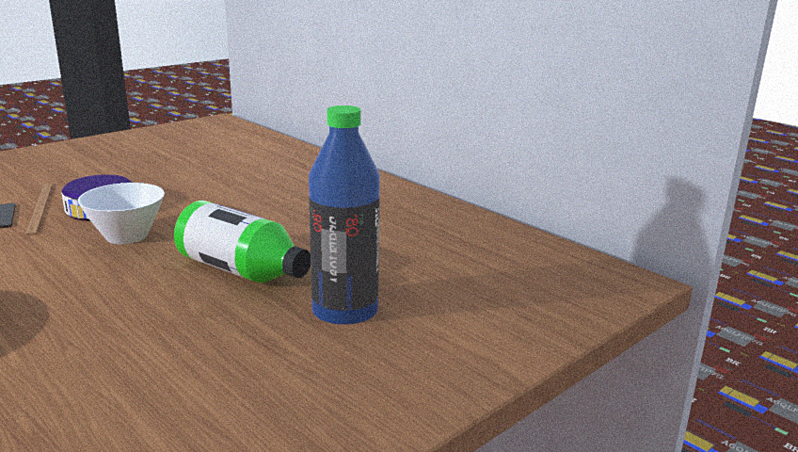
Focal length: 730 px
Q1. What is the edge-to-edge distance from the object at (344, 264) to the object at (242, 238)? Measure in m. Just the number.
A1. 0.021

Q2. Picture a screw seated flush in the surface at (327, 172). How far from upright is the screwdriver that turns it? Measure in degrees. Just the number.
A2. 64

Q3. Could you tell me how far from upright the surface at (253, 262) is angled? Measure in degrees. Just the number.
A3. 3

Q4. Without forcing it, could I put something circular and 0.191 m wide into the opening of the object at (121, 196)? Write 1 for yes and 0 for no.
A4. 0

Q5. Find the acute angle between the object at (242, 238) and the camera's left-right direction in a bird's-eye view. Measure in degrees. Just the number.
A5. 33

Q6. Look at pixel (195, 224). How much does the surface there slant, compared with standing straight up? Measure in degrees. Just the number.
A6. 40

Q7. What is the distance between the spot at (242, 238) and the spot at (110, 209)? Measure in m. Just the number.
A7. 0.240

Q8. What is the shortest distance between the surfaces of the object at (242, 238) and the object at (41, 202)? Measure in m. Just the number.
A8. 0.203

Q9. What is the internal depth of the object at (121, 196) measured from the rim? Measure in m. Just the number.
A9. 0.046

